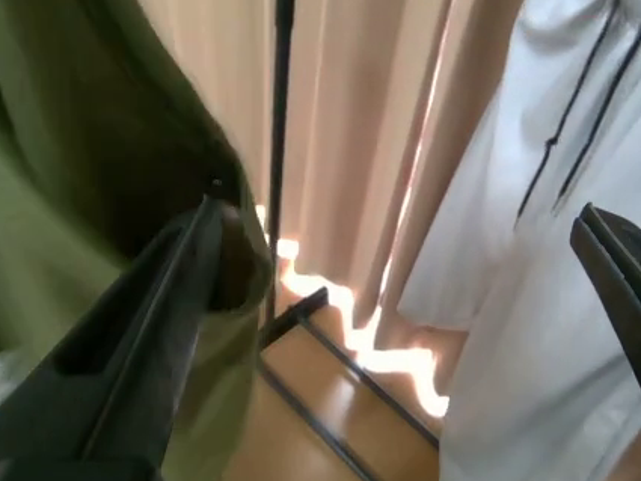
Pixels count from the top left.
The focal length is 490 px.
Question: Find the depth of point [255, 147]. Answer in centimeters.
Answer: 111.7 cm.

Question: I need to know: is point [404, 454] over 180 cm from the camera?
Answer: No.

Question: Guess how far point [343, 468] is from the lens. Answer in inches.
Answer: 38.0 in.

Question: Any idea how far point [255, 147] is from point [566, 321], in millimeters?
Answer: 879 mm.

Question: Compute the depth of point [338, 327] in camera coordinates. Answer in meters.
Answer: 1.181 m.

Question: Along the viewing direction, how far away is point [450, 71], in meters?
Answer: 0.547 m.

